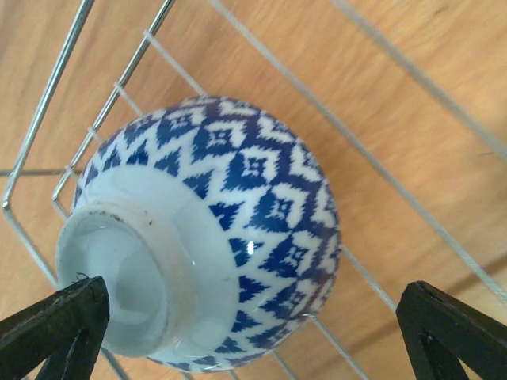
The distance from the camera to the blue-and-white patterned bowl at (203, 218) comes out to 89 mm.
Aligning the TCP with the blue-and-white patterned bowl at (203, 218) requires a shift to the left.
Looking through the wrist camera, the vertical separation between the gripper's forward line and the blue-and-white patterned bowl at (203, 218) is 25 mm up.
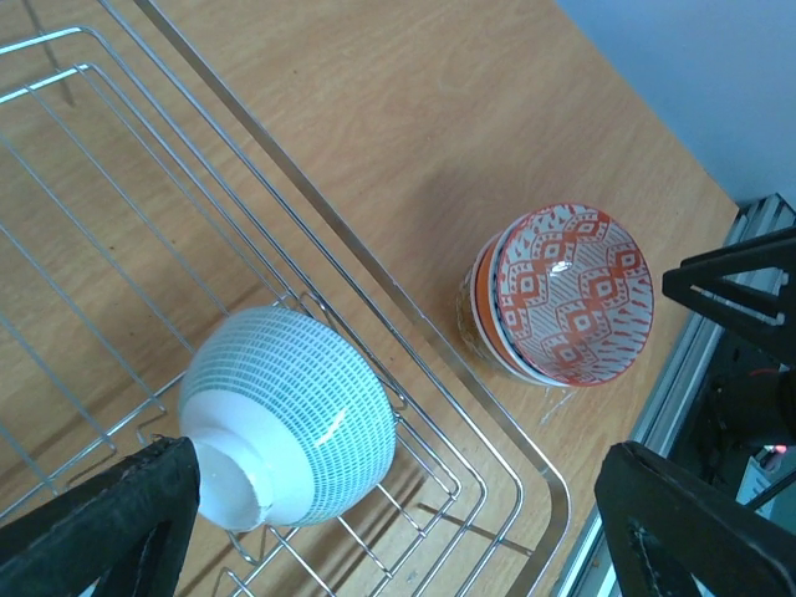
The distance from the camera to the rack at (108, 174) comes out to 316 mm.
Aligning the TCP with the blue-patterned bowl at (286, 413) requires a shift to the left.
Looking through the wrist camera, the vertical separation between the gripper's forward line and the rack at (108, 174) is 5 mm up.
